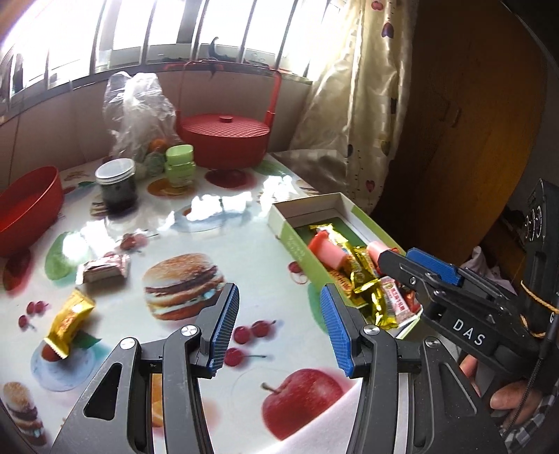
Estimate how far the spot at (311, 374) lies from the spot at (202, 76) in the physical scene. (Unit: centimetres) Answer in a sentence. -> The spot at (202, 76) and the spot at (311, 374) sit about 64.8 cm from each other.
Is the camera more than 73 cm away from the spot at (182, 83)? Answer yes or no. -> no
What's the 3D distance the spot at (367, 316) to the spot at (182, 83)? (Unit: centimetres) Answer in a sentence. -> Taking depth into account, the spot at (367, 316) and the spot at (182, 83) are 62.1 cm apart.
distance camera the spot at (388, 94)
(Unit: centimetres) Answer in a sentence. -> Looking through the camera, the spot at (388, 94) is about 50.8 cm away.
